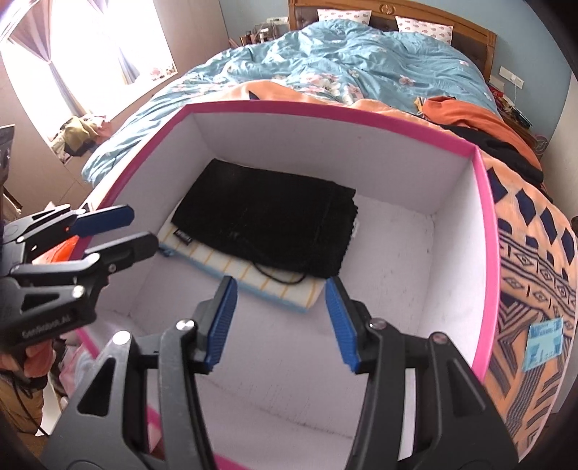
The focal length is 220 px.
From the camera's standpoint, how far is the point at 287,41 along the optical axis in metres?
1.065

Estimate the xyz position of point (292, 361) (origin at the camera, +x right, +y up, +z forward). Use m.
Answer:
(0.011, -0.113, 0.161)

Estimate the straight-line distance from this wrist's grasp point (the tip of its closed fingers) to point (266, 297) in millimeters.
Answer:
60

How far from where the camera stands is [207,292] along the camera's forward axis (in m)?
0.203

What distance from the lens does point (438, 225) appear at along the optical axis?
0.181 m

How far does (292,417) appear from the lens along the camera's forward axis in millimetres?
135

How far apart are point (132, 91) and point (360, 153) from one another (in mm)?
2573

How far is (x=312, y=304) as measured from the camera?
16.5 centimetres

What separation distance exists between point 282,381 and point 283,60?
1.068 m

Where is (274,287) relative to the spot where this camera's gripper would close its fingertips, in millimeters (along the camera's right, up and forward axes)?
(-6, -14, 51)

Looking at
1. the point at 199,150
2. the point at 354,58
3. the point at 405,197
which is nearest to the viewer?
the point at 405,197

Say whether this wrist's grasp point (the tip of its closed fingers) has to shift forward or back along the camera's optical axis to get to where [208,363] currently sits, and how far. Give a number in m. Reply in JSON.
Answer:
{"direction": "back", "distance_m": 0.068}

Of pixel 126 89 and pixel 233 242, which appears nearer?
pixel 233 242

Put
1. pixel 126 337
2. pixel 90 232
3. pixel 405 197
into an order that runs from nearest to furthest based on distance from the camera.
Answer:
pixel 126 337, pixel 90 232, pixel 405 197

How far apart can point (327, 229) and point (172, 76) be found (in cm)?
250.1

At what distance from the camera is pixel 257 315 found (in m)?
0.185

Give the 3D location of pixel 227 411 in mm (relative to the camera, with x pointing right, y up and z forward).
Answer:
(-46, -161, 139)

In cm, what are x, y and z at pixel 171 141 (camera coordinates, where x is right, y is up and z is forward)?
(-12.0, 9.3, 21.1)

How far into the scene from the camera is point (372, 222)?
211 mm

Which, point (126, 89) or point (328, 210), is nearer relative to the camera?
point (328, 210)

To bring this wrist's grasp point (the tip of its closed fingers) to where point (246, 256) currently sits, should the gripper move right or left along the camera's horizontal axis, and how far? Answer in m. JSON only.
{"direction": "left", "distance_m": 0.031}

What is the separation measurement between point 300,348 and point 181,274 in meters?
0.142

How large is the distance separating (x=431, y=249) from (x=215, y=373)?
24.0cm

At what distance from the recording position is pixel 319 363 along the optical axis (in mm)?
157

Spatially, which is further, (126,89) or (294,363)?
(126,89)

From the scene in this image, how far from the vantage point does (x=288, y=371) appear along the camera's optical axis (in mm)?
157

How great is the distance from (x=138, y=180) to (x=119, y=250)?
112mm
